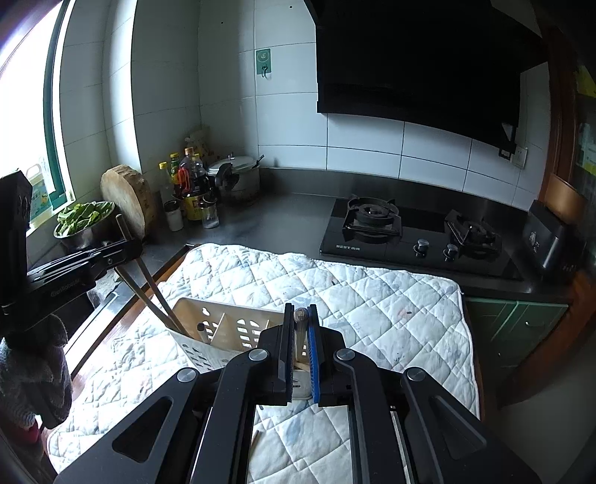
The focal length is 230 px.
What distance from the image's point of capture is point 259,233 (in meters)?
0.754

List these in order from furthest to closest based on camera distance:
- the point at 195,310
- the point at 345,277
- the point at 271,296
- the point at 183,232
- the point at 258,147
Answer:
the point at 258,147
the point at 183,232
the point at 345,277
the point at 271,296
the point at 195,310

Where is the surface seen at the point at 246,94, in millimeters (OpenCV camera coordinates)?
(-236, -739, 860)

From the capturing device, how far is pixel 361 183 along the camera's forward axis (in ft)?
3.125

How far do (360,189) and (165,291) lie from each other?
85.7 centimetres

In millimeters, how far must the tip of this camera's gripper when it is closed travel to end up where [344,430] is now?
259

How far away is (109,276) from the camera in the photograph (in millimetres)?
562

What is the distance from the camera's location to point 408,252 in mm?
658

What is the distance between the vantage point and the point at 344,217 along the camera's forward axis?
83.8cm

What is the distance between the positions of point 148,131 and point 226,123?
402 mm

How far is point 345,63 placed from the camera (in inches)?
24.66

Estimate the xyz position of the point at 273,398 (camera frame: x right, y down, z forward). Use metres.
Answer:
(-0.008, 0.051, 0.069)

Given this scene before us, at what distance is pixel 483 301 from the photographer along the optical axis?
1.691 ft

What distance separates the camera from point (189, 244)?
2.329ft

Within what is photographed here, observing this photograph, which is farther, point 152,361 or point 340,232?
point 340,232

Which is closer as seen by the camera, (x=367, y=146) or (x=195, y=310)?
(x=195, y=310)

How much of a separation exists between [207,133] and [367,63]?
2.741 ft

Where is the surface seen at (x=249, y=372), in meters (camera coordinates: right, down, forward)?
(-0.016, 0.041, 0.070)

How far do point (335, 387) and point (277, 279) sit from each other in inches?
18.35

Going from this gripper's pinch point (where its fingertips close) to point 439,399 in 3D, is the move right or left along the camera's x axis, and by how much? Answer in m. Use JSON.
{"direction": "right", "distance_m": 0.044}

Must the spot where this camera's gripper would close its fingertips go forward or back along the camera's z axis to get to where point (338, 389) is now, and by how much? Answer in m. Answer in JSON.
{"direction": "back", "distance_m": 0.061}

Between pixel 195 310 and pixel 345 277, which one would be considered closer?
pixel 195 310

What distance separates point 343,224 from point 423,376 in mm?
732

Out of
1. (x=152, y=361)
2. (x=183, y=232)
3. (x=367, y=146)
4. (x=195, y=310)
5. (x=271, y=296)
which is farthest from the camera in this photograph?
(x=367, y=146)

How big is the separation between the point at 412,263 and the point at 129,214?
946mm

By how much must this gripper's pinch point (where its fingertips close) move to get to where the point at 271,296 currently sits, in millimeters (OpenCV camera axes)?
(-55, 56, 358)

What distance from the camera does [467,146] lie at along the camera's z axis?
713mm
